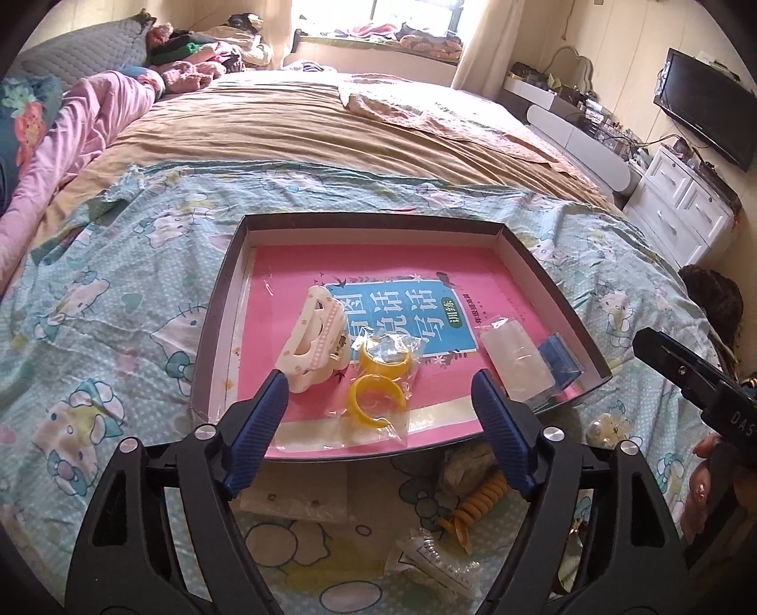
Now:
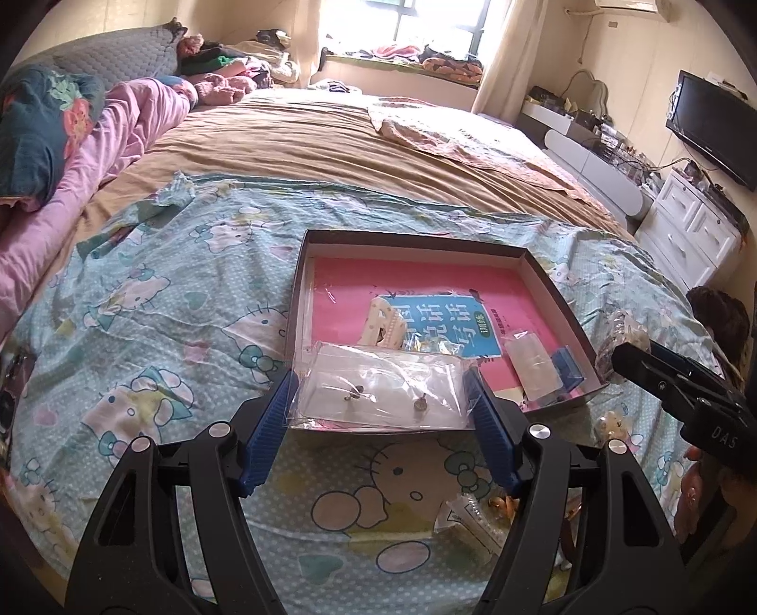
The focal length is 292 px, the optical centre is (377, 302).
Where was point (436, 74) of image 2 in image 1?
[414, 51]
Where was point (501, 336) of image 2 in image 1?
[476, 325]
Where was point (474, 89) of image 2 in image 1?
[454, 65]
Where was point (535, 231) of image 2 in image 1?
[516, 204]
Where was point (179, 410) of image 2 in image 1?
[111, 427]
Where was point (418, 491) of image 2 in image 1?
[365, 525]
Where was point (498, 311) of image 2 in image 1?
[472, 296]
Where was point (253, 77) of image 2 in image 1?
[223, 62]
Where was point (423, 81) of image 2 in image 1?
[401, 59]
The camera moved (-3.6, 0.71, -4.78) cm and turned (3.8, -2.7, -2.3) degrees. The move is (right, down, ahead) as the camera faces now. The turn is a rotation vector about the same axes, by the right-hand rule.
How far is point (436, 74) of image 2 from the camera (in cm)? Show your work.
Same point in image 1: (414, 51)
Lens distortion: too large to triangulate
Depth by eye ~ 203.7 cm
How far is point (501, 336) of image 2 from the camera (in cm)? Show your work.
Same point in image 1: (476, 325)
Lens distortion: too large to triangulate
Depth by eye ~ 29.0 cm
